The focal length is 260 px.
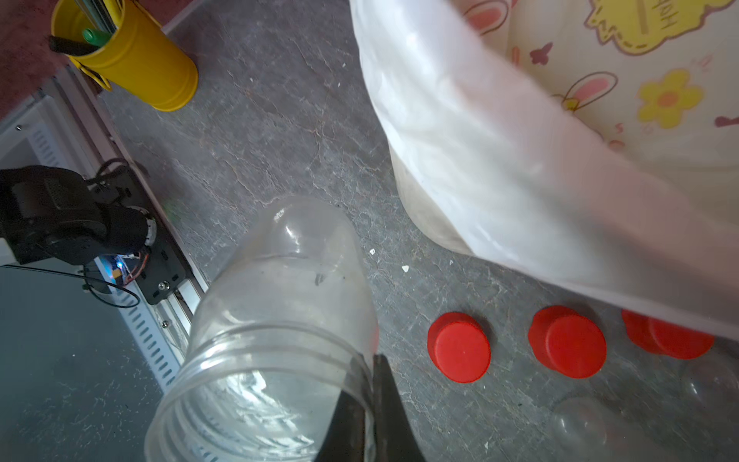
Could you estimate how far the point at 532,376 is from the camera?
0.317m

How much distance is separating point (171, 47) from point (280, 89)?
15.1 centimetres

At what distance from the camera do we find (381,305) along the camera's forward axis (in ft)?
1.130

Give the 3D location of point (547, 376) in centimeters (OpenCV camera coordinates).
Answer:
(22.2, 17.1, 31.5)

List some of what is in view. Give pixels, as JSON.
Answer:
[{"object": "clear jar", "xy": [280, 319]}]

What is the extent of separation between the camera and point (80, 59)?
298mm

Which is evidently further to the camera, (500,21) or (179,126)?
(179,126)

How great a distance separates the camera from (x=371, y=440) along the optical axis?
7.4 centimetres

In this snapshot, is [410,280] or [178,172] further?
[178,172]

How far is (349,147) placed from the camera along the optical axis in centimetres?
37.2

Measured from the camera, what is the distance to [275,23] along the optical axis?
40.6cm

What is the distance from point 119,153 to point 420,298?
0.508m

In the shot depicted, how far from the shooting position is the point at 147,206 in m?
0.386

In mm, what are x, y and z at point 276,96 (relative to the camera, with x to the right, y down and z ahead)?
(-135, -184, 393)

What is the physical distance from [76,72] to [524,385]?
2.668 feet

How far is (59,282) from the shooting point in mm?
391

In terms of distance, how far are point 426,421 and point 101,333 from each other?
1.549 feet

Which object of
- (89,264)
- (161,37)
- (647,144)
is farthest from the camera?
(89,264)
